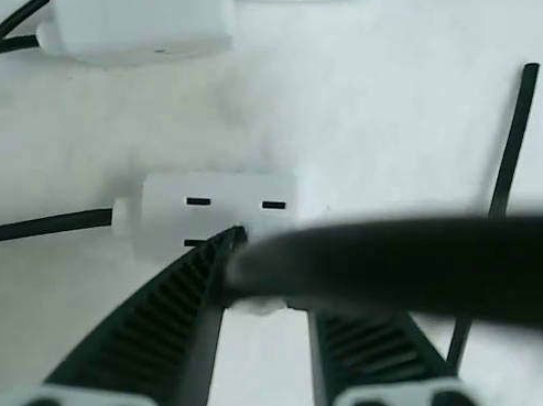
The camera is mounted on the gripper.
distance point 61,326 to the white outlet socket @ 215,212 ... 6.0 cm.
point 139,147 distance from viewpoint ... 16.1 cm.
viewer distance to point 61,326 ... 15.9 cm.
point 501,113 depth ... 17.1 cm.
